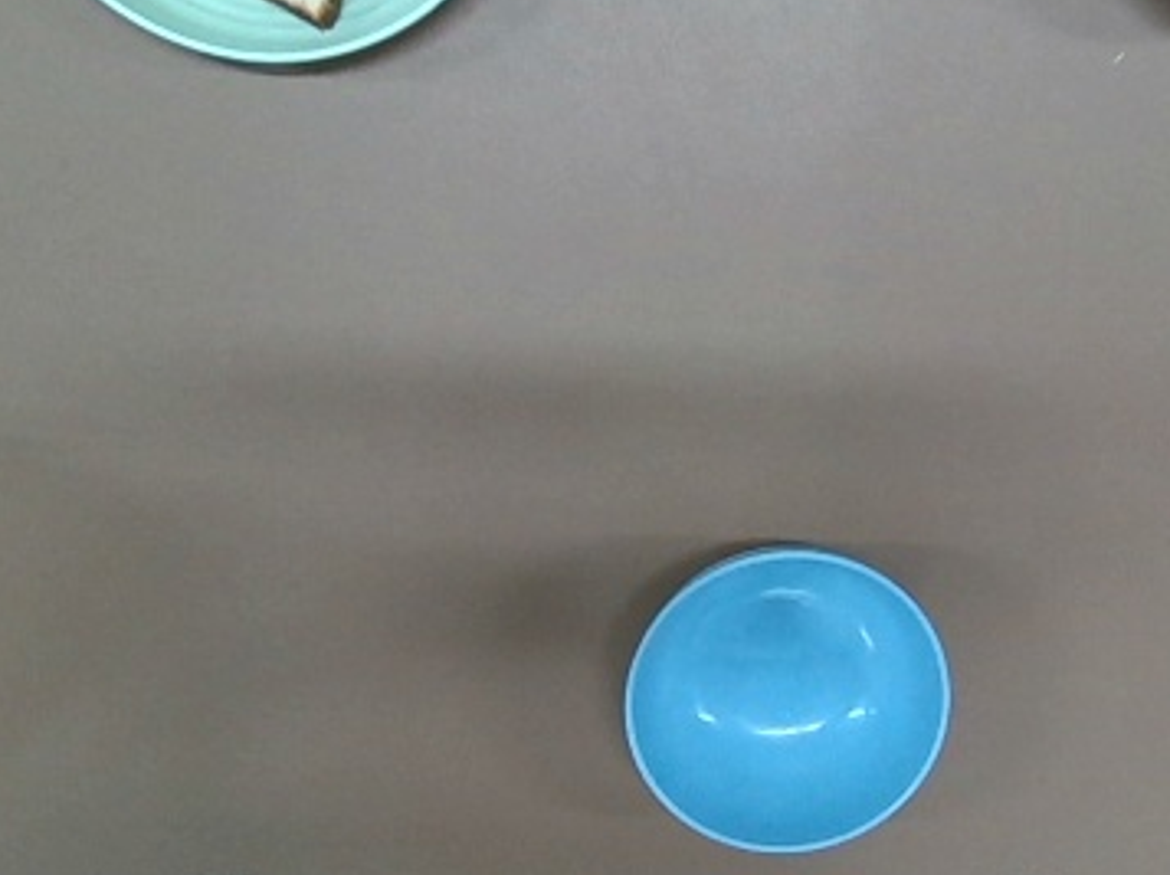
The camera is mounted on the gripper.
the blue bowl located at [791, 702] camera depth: 22.3 inches.
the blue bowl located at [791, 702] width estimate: 5.3 inches.
